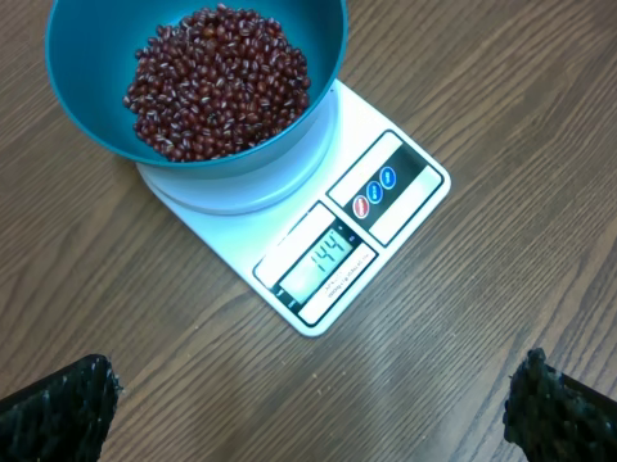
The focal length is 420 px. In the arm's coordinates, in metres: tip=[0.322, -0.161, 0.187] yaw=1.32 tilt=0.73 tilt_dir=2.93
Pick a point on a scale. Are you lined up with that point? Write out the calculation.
Scale: at (307, 222)
Where the gripper would land if lowered vertically: (326, 358)
Gap right in the image ≈ -0.013 m
Gap up in the image ≈ 0.088 m
Image right, in the arm's axes = (cos(yaw), sin(yaw)) = (cos(1.32), sin(1.32)) = (0.248, 0.969)
Image up, in the arm's axes = (-sin(yaw), cos(yaw)) = (-0.969, 0.248)
Move = gap right × image right + gap up × image up = -0.013 × (0.248, 0.969) + 0.088 × (-0.969, 0.248) = (-0.088, 0.009) m
Goal = tip + move = (0.322, -0.161) + (-0.088, 0.009) = (0.234, -0.152) m
Distance to move = √((-0.088)² + 0.009²) = 0.088 m
Lined up (within 0.02 m)? 0.088 ≥ 0.02, so no
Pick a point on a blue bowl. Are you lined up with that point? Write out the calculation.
Blue bowl: at (102, 30)
Where the gripper would land if lowered vertically: (326, 358)
Gap right in the image ≈ -0.141 m
Gap up in the image ≈ 0.197 m
Image right, in the arm's axes = (cos(yaw), sin(yaw)) = (cos(1.32), sin(1.32)) = (0.248, 0.969)
Image up, in the arm's axes = (-sin(yaw), cos(yaw)) = (-0.969, 0.248)
Move = gap right × image right + gap up × image up = -0.141 × (0.248, 0.969) + 0.197 × (-0.969, 0.248) = (-0.226, -0.088) m
Goal = tip + move = (0.322, -0.161) + (-0.226, -0.088) = (0.096, -0.249) m
Distance to move = √((-0.226)² + (-0.088)²) = 0.243 m
Lined up (within 0.02 m)? 0.243 ≥ 0.02, so no
